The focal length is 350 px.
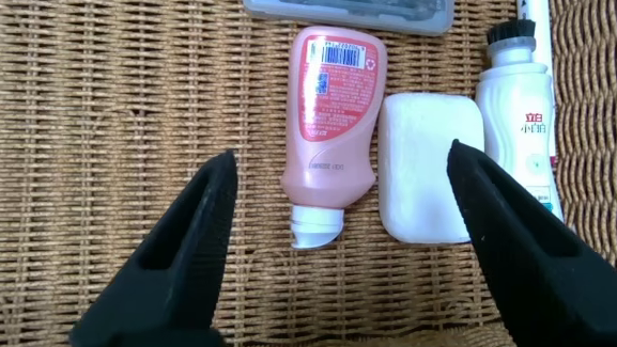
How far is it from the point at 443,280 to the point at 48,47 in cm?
26.8

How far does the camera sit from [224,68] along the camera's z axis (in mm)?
204

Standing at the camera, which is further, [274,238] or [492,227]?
[274,238]

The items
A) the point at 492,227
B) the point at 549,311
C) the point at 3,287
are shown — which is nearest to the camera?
the point at 549,311

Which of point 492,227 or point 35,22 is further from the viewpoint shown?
point 35,22

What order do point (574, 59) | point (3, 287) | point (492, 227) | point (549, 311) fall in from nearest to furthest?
1. point (549, 311)
2. point (492, 227)
3. point (3, 287)
4. point (574, 59)

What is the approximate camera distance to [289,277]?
204 millimetres

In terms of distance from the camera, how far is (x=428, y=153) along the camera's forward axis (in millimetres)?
193

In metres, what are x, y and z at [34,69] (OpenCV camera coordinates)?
(-0.150, -0.057, 0.190)

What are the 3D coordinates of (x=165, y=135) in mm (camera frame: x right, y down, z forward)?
(-82, -22, 199)

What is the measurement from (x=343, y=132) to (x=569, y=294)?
13.0cm

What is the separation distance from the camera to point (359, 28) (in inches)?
8.44

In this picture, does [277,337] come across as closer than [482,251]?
No

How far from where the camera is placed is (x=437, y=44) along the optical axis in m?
0.224

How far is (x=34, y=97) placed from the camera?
189mm

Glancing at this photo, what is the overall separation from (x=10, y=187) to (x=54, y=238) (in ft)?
0.117

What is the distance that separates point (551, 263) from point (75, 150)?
8.61 inches

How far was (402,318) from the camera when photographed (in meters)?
0.212

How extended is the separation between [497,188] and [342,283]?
0.434 ft

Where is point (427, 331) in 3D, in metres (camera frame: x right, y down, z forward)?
(0.074, 0.098, 0.214)

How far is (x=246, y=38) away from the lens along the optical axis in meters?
0.207

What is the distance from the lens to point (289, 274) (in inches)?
8.04

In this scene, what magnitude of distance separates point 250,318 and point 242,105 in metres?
0.125
